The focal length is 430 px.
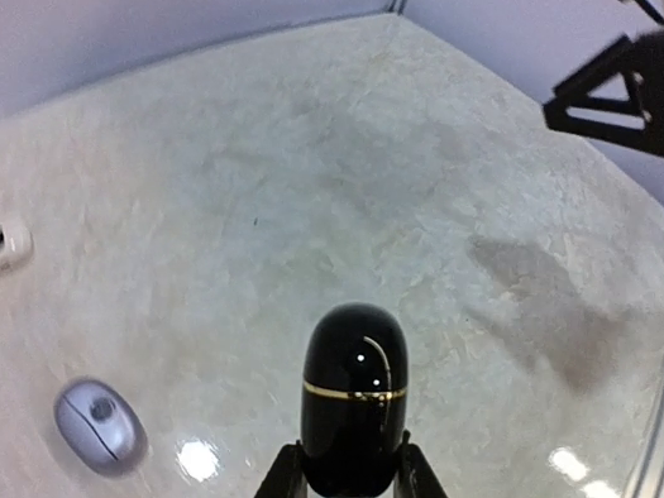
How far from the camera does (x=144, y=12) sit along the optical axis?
45.9cm

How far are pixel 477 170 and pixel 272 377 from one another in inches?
14.07

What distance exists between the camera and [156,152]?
1.310 ft

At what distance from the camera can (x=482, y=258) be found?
412 millimetres

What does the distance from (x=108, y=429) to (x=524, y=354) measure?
33.4cm

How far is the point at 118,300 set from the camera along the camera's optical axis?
0.978ft

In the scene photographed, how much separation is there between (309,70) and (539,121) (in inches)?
15.35

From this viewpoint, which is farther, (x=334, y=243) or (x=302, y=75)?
(x=302, y=75)

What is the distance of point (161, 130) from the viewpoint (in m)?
0.42

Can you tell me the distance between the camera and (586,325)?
389 millimetres

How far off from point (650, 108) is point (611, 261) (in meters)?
0.35

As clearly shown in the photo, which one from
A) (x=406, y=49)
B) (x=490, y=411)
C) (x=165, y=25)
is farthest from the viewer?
(x=406, y=49)

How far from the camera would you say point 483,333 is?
356mm

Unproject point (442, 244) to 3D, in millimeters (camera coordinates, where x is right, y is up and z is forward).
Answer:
(107, 4, 410)

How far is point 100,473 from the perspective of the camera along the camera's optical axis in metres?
0.22

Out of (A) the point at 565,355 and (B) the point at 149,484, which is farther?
(A) the point at 565,355

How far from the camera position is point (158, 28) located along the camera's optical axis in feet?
1.62

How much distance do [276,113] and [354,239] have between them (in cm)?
19.4

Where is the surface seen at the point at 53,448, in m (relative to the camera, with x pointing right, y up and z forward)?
(-0.183, -0.130, 0.221)

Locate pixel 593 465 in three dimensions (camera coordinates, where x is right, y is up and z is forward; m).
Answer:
(0.225, -0.190, 0.293)

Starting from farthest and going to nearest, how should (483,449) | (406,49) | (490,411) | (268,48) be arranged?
1. (406,49)
2. (268,48)
3. (490,411)
4. (483,449)

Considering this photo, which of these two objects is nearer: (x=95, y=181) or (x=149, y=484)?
(x=149, y=484)

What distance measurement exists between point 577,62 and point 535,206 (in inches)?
15.37
